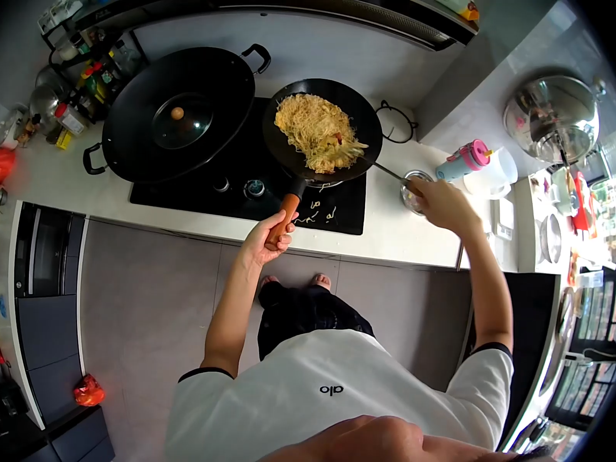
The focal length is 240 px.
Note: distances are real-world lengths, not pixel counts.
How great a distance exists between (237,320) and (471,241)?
16.45 inches

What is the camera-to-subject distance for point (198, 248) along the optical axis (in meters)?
1.097

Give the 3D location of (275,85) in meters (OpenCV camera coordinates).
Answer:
(-0.100, -0.485, 0.678)

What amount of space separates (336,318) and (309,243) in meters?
0.219

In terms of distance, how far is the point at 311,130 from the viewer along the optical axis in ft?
1.985

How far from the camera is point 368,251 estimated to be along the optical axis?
26.84 inches

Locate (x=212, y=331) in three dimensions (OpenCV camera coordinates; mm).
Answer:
(-174, 189, 386)

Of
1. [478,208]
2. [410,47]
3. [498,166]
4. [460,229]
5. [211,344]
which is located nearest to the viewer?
[460,229]

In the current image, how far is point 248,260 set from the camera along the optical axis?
0.432 m

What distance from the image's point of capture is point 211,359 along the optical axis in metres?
0.365

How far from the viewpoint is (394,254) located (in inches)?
27.35

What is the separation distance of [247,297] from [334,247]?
1.034 feet

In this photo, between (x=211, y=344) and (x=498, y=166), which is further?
(x=498, y=166)

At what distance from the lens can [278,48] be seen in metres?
0.626

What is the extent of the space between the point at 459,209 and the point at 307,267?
116.8cm

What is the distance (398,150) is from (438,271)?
103.2 centimetres

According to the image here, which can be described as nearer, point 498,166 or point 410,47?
point 498,166

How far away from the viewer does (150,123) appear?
1.752ft

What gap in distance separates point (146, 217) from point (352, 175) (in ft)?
2.104

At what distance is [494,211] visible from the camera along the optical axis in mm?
781

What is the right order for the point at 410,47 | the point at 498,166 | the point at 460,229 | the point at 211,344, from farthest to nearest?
the point at 410,47 > the point at 498,166 > the point at 211,344 > the point at 460,229

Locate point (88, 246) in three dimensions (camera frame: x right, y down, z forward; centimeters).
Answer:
(-154.6, 11.5, 113.1)

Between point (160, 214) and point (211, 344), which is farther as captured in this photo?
point (160, 214)
